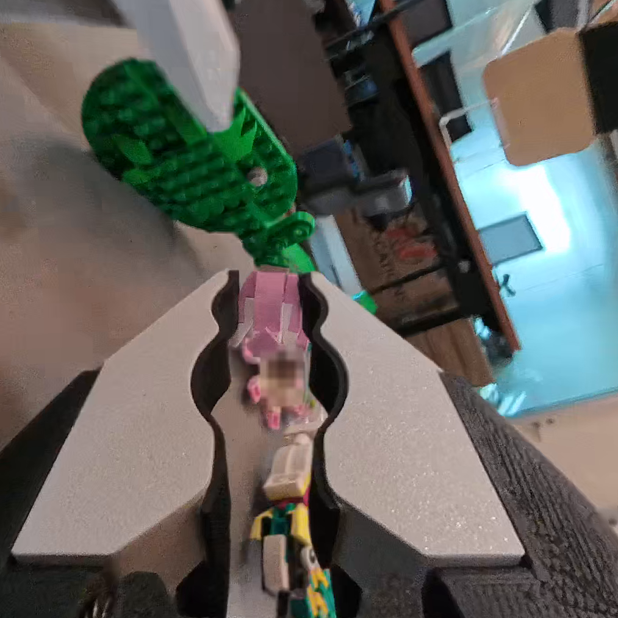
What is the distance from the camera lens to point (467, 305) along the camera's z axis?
1.681m

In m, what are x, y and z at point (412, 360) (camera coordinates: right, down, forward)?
(0.020, 0.011, 0.100)

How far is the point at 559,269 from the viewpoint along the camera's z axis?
144.82 inches

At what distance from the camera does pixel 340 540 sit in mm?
72

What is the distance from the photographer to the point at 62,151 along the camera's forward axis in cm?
16.9

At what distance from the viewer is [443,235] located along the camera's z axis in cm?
162.5

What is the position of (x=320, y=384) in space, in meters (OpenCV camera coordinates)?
(0.002, 0.017, 0.106)

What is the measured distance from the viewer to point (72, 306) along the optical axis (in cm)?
14.8

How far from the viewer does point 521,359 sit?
399.2cm

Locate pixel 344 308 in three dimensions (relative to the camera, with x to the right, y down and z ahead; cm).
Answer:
(0.8, 0.0, 11.6)

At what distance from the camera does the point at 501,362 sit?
4.073 m

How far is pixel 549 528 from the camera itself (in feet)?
0.226
